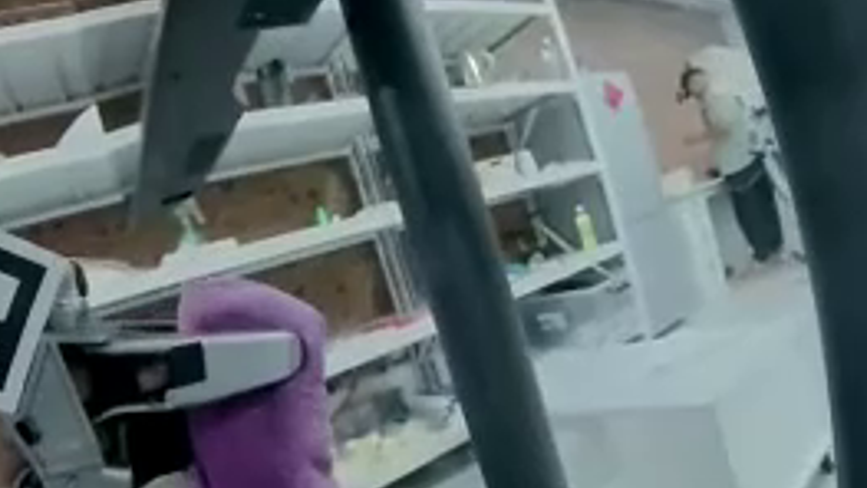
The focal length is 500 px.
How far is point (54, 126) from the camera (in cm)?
162.6
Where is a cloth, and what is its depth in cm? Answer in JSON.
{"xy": [258, 433], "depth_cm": 24.1}
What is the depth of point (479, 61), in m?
2.240
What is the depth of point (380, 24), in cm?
27.4
